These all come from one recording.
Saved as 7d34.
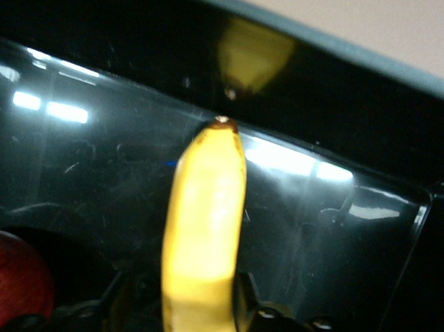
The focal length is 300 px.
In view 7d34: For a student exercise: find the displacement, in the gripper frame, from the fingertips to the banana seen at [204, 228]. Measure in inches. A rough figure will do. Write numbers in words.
right zero inches, up two inches and back one inch
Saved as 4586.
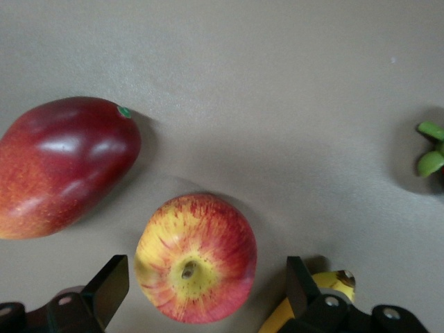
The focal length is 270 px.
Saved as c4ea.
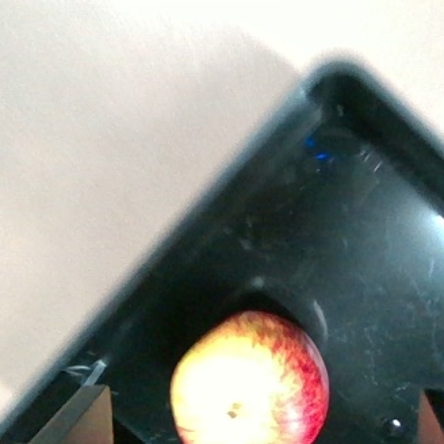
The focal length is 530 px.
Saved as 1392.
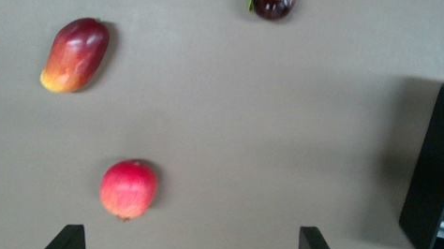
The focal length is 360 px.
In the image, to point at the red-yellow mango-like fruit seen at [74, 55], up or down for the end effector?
up
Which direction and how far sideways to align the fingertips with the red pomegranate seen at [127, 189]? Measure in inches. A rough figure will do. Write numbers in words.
left four inches
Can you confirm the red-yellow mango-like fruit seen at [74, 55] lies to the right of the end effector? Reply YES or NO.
NO
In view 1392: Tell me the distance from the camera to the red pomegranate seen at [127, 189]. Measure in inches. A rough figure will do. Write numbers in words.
nineteen inches
